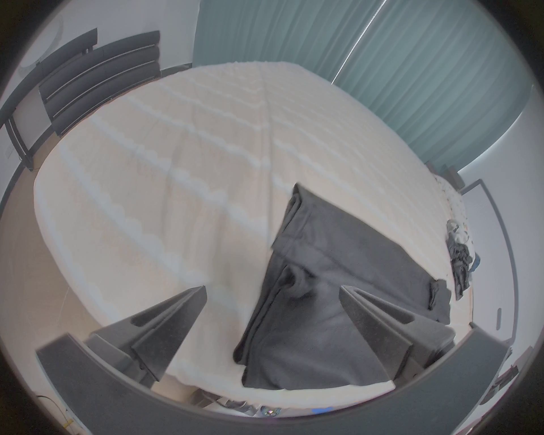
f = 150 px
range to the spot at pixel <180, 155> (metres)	0.161
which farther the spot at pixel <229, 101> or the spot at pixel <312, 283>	spot at pixel <229, 101>
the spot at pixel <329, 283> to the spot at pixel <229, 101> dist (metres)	0.366
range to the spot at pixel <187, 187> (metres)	0.147
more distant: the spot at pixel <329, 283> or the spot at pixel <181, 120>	spot at pixel <181, 120>
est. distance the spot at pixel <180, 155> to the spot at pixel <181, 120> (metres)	0.089
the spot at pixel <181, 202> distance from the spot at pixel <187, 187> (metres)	0.020
